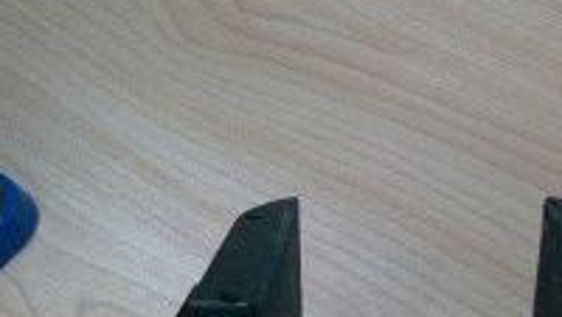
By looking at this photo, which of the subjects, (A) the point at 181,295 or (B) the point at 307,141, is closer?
(A) the point at 181,295

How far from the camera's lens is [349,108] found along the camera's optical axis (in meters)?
0.203

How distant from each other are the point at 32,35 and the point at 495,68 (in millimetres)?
170

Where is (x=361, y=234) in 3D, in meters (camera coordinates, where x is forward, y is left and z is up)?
(0.170, -0.023, -0.021)

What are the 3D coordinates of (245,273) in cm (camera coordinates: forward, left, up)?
(7.9, 0.4, -1.5)

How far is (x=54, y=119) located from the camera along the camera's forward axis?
0.700 feet

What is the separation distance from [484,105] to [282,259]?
132mm

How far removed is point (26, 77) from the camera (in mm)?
229

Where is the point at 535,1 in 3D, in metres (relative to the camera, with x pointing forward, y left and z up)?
(0.231, -0.099, 0.061)

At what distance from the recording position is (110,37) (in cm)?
23.9

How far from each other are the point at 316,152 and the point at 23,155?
0.299 ft

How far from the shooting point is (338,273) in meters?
0.162

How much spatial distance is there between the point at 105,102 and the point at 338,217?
0.092 m

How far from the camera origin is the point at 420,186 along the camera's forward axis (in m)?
0.178

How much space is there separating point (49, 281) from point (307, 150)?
0.082 metres

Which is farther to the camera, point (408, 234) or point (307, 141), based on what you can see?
point (307, 141)

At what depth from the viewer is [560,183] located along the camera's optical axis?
0.173 metres

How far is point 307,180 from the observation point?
0.185 metres

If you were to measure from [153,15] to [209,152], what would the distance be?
7.7 centimetres

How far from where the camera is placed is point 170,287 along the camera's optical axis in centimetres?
16.6
